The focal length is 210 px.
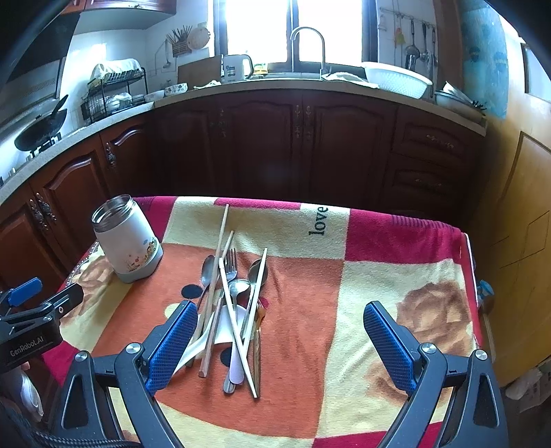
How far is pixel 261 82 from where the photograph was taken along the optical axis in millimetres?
714

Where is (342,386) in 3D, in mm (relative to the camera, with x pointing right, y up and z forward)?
(75, -163, 198)

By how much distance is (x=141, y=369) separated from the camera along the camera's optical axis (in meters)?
0.06

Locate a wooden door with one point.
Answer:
[523, 214]

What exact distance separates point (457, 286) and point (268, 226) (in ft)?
1.13

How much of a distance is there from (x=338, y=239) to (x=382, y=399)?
25.1 cm

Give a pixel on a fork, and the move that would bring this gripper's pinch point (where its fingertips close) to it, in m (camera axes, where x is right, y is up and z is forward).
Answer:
[231,264], offset (-0.075, 0.006, 0.205)

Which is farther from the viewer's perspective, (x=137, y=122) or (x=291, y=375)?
(x=137, y=122)

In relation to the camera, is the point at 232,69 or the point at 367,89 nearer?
the point at 367,89

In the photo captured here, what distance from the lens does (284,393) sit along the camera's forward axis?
0.20 m

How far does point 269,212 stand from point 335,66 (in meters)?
1.29

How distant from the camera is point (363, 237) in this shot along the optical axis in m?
0.33

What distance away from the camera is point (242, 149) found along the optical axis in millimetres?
972

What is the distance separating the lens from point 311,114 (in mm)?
789

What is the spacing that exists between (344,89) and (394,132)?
0.937 feet

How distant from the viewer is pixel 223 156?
101.6 centimetres

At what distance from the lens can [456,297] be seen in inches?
9.68

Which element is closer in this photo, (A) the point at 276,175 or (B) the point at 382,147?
(B) the point at 382,147

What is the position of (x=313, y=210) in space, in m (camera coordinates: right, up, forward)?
(0.062, 0.060, 0.360)
